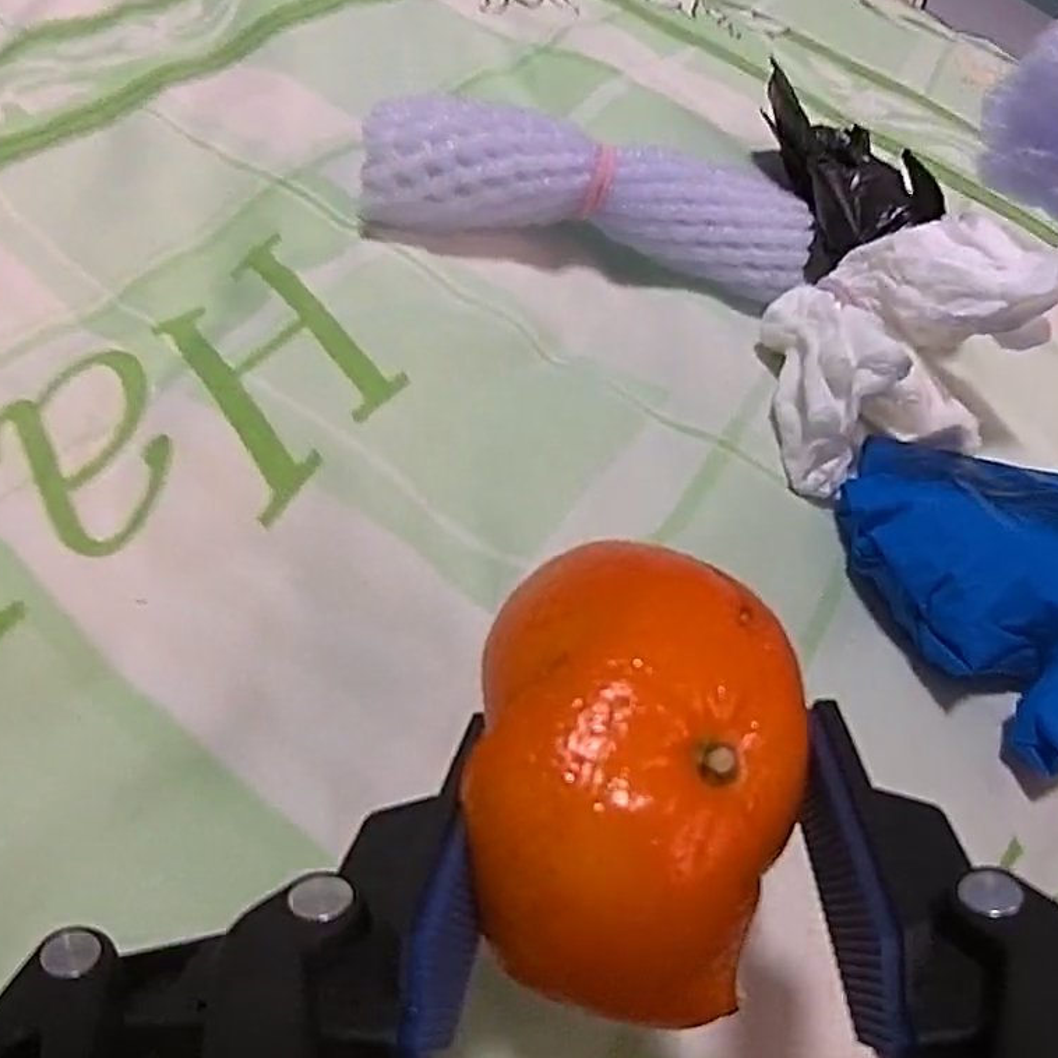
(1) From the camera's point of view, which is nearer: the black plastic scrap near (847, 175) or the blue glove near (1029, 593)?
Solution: blue glove
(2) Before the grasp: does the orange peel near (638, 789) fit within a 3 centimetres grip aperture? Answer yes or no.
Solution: No.
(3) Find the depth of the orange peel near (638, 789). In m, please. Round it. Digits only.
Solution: 0.09
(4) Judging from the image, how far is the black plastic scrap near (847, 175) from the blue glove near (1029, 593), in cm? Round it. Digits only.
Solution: 17
